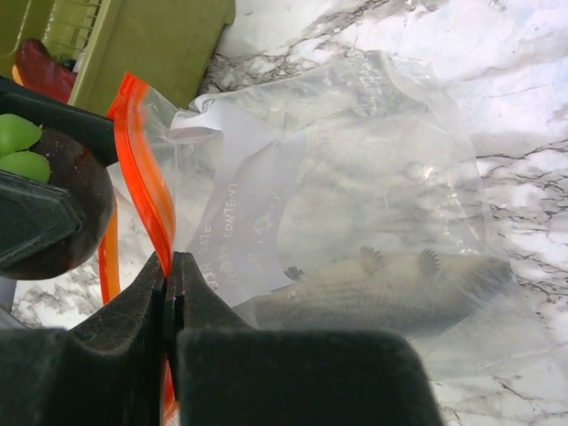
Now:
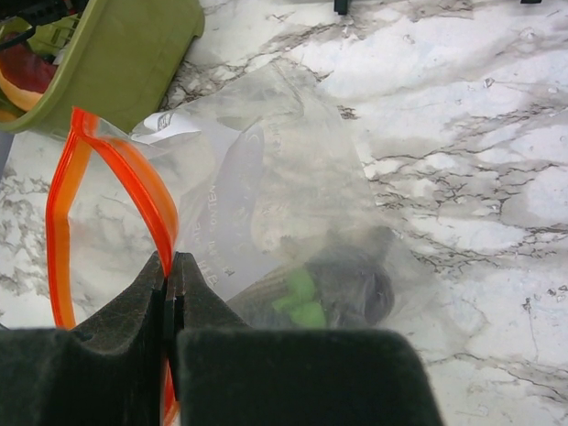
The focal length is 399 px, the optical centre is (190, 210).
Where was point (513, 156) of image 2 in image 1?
out of view
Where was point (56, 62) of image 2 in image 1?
[76, 68]
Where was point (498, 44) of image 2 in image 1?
out of view
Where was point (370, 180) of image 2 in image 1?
[453, 188]
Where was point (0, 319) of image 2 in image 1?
hidden
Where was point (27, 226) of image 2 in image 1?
hidden
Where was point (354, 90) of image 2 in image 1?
[425, 75]
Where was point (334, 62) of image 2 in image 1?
[397, 42]
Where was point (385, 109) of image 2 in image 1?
[468, 97]
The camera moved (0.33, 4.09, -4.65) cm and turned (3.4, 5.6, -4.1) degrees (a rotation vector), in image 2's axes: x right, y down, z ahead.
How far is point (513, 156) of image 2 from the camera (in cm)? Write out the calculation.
Same point in image 1: out of view, so can't triangulate
Depth ≈ 30.4 cm
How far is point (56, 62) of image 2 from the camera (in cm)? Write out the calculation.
Same point in image 1: (76, 68)
Lens distortion: small
With the camera's turn undone = (76, 68) rotated by (-3.4, -5.6, 4.1) degrees = (45, 81)
Shift in y = 81 − 62 = 19 px
Pixels from centre = 81 − 210 = -129 px
Depth = (focal length × move down − pixels from centre × move ahead) ÷ shift = (399 × 4.09 − (-129) × (-4.65)) ÷ 19 = (1631.91 − 599.85) ÷ 19 = 1032.06 ÷ 19 = 54.3 cm
